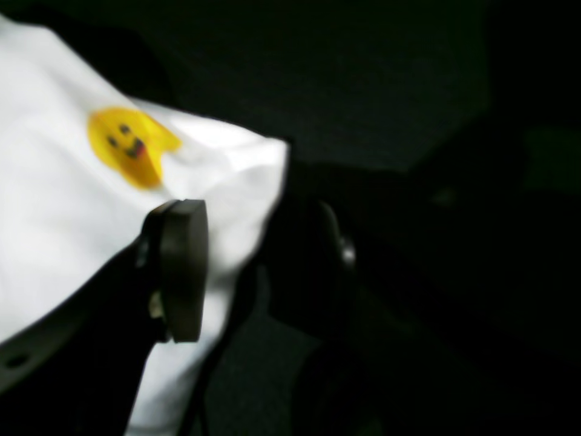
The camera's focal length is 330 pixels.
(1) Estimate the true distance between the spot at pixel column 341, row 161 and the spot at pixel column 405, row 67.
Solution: 3.6 cm
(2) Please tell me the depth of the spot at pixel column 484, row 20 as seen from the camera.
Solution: Somewhere near 10.5 cm.
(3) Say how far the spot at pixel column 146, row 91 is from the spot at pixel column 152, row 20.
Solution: Looks like 3.1 cm.
